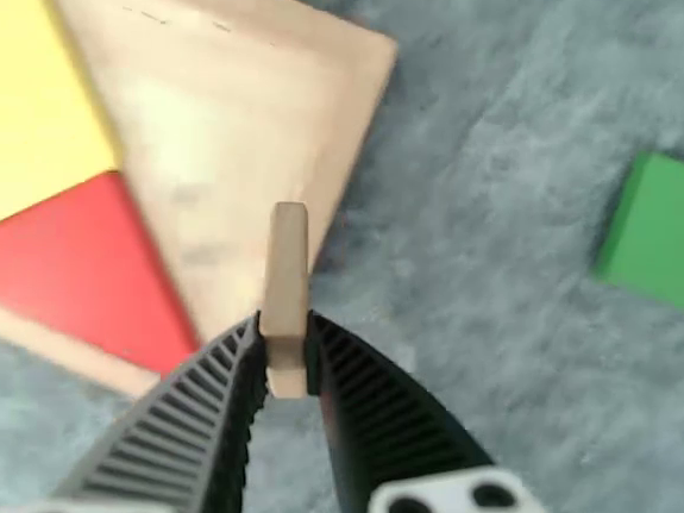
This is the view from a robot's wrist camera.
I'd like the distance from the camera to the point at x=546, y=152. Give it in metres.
0.149 metres
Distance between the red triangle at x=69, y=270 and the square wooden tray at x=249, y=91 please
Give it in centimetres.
7.3 centimetres
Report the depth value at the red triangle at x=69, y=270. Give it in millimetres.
154 millimetres
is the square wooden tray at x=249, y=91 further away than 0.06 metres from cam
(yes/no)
Yes
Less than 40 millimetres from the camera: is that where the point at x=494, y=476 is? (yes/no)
No
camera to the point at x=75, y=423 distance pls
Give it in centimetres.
16.9 centimetres
